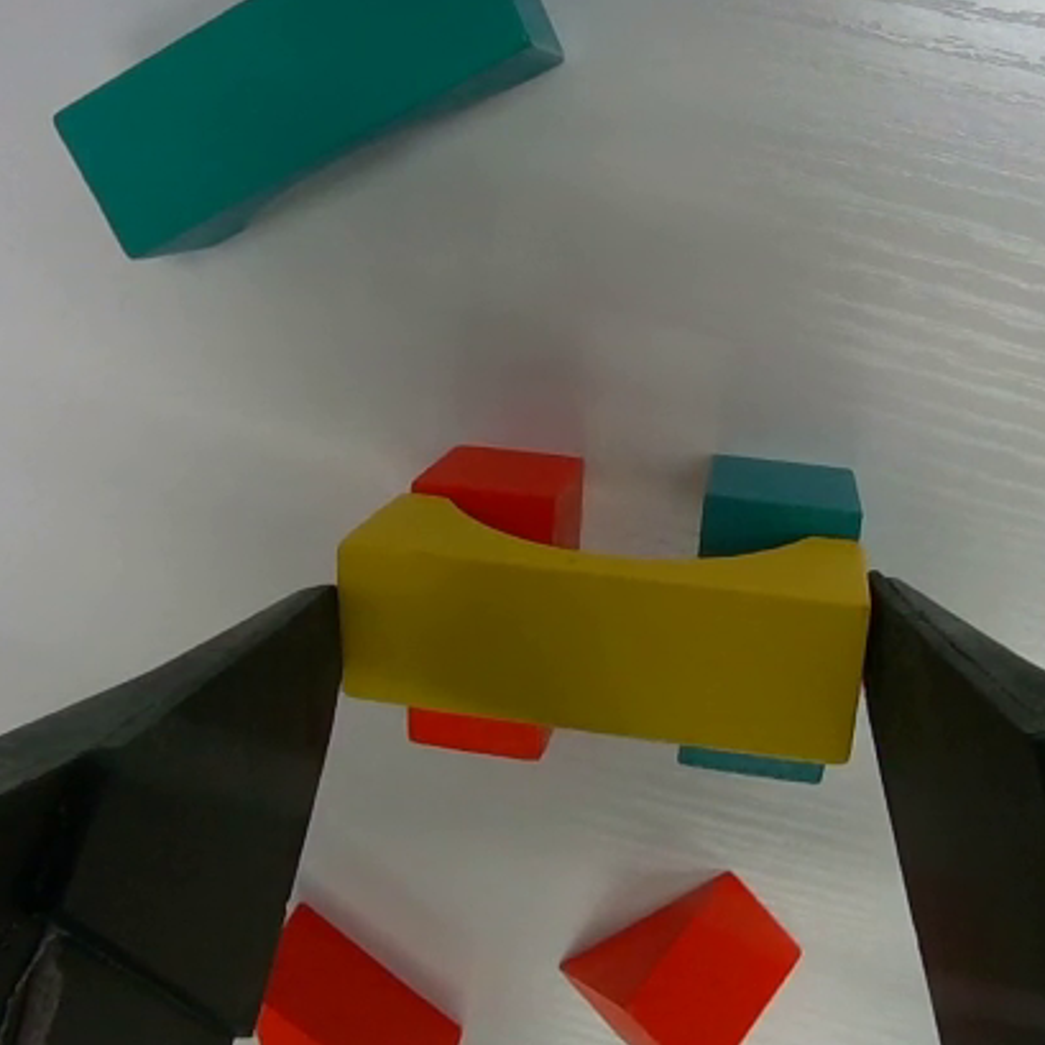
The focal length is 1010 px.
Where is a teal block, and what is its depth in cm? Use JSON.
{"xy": [417, 19], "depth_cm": 14.5}
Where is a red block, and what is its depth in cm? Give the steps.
Location: (686, 979)
Edges: (644, 918), (747, 1032)
Apparent size = √((747 − 644)² + (1032 − 918)²) = 154 px
True size ≈ 3.0 cm
Depth = focal length × true size / apparent size = 1010 × 3.0 / 154 = 19.7 cm
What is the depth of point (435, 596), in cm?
14.2
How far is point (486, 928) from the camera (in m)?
0.222
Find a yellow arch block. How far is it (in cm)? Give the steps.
Location: (719, 652)
Edges: (341, 596), (861, 654)
Apparent size = √((861 − 341)² + (654 − 596)²) = 523 px
True size ≈ 7.3 cm
Depth = focal length × true size / apparent size = 1010 × 7.3 / 523 = 14.1 cm
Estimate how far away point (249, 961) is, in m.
0.112
